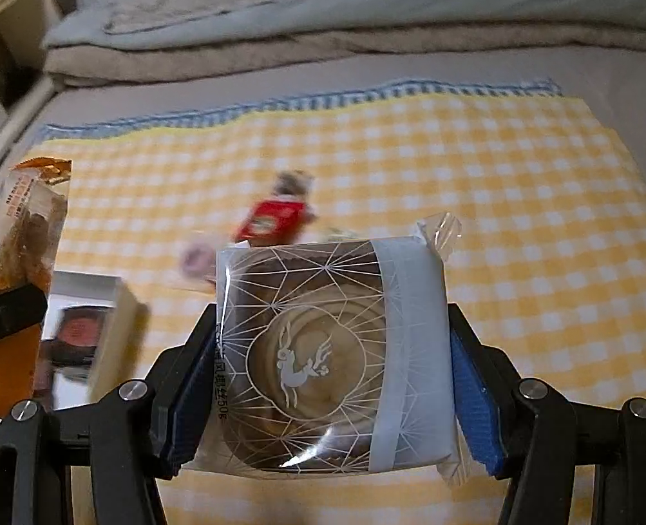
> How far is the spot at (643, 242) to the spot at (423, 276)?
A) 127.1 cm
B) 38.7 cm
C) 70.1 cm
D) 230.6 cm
B
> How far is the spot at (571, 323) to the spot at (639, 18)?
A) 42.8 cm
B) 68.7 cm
B
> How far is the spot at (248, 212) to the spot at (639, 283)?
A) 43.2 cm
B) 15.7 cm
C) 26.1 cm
A
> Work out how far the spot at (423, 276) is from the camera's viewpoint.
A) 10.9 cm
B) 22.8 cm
A
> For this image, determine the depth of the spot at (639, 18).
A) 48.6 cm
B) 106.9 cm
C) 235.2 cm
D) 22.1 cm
A
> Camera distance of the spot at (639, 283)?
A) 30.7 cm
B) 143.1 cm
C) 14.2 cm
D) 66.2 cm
A
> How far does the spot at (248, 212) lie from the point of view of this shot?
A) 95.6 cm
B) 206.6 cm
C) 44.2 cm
C
